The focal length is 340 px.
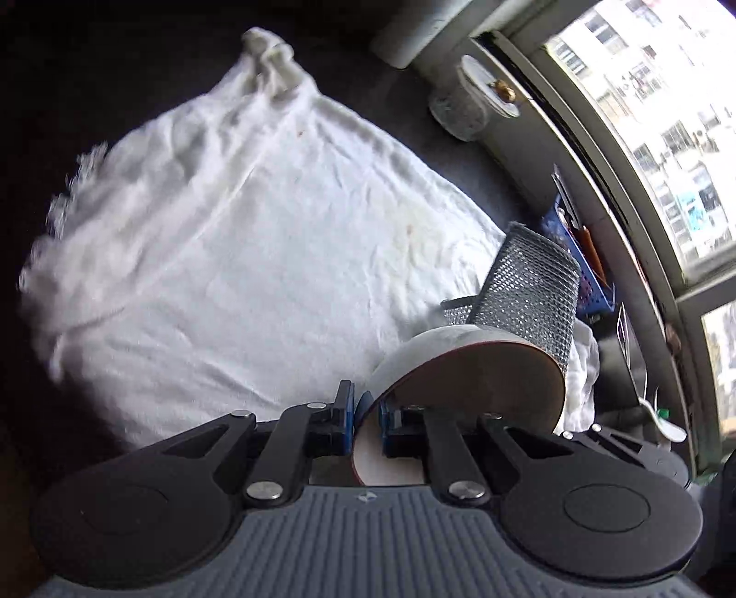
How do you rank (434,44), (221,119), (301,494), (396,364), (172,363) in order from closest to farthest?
1. (301,494)
2. (396,364)
3. (172,363)
4. (221,119)
5. (434,44)

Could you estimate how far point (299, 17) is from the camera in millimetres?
329

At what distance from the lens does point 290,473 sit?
0.213 feet

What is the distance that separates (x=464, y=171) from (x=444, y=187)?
0.259ft

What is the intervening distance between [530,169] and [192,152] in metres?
0.443

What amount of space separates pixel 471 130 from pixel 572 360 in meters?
0.311

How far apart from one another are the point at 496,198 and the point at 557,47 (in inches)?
12.96

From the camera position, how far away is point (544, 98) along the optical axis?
0.406 metres

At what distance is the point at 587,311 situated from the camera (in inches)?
15.76

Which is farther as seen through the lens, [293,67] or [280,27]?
[280,27]

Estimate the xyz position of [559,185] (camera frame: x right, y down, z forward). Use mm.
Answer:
(266, -166, 398)

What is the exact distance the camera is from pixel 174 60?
0.662 ft

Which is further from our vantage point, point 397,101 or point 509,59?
point 509,59

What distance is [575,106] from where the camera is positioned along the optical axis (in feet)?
1.329

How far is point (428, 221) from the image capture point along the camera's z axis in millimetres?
293

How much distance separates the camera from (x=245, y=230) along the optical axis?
0.632 feet

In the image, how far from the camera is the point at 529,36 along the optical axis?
37.8cm

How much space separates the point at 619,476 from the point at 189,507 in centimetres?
8.9

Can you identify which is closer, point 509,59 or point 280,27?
point 280,27

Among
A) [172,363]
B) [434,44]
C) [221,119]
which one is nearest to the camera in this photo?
[172,363]

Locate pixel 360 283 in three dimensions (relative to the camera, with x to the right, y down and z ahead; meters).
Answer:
(-0.004, -0.015, 0.228)

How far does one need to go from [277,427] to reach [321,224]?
16.6 centimetres

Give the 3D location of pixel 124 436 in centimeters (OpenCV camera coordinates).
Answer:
(-11.3, 6.1, 12.4)
